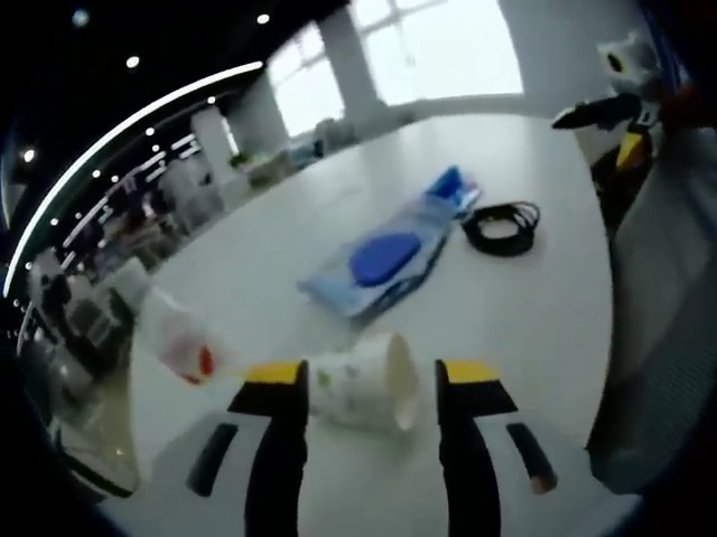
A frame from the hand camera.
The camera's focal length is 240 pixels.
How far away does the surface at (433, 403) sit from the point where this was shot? Roughly 15.9 centimeters
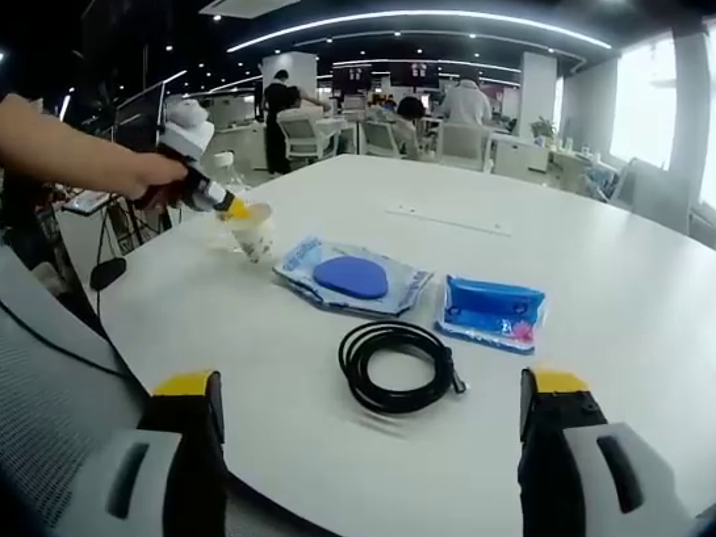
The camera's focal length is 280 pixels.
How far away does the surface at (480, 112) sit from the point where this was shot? Roughly 214.4 centimeters
